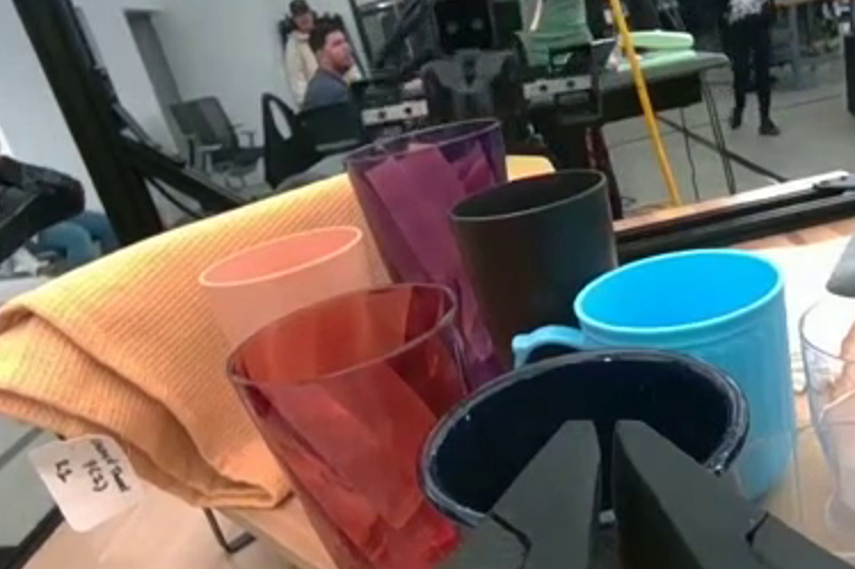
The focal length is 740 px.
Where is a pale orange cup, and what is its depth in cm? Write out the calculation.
Pixel: (298, 279)
Edge pixels: (212, 310), (362, 243)
Apparent size = sqrt((362 - 212)^2 + (310 - 243)^2) = 164 px
Actual size: about 7.2 cm
Distance from the camera = focal length * actual size / apparent size = 740 * 7.2 / 164 = 32.5 cm
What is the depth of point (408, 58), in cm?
55.3
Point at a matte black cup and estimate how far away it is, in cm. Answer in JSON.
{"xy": [536, 225], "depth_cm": 32.7}
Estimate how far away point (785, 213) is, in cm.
79.6
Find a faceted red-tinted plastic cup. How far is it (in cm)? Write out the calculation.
Pixel: (302, 385)
Edge pixels: (293, 484), (465, 386)
Apparent size = sqrt((465 - 293)^2 + (484 - 386)^2) = 198 px
Actual size: about 7.3 cm
Distance from the camera = focal length * actual size / apparent size = 740 * 7.3 / 198 = 27.3 cm
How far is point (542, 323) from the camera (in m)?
0.343
